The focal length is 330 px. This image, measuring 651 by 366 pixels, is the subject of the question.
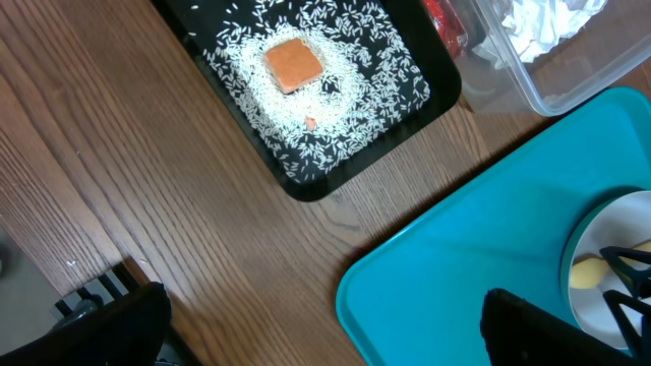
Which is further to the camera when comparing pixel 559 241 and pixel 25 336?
pixel 559 241

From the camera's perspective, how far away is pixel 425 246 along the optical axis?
349mm

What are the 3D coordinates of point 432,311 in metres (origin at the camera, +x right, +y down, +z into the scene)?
(0.115, 0.139, 0.358)

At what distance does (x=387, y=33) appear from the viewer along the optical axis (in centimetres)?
31.5

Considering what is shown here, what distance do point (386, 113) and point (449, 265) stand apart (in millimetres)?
177

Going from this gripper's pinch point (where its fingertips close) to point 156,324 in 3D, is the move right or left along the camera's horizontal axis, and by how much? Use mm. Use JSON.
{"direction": "left", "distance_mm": 45}

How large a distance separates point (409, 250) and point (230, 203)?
18.8 cm

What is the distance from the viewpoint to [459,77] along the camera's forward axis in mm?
293

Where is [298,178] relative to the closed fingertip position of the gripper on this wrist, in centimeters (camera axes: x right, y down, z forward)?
(-2.6, -3.9, 22.1)

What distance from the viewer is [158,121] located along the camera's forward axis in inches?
11.49

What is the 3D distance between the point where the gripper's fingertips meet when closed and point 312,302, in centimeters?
25.5

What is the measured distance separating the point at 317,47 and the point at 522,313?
282 mm

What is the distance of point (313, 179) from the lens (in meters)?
0.319

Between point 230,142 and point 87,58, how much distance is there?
5.34 inches

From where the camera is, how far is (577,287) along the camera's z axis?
379 millimetres

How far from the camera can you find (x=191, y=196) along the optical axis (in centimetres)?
30.4

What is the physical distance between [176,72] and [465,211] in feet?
1.035

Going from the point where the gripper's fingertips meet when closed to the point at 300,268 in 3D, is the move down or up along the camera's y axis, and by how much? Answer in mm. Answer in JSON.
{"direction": "down", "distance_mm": 50}

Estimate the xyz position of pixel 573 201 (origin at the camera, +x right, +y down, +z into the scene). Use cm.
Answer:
(28.2, 2.0, 37.4)

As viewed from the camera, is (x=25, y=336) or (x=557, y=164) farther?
(x=557, y=164)

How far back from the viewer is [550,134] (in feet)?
1.161

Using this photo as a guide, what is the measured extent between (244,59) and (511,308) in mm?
283

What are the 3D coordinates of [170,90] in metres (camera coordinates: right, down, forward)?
(-0.139, -0.083, 0.291)

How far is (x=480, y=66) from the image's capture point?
0.951 ft

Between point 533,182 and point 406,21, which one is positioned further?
point 533,182
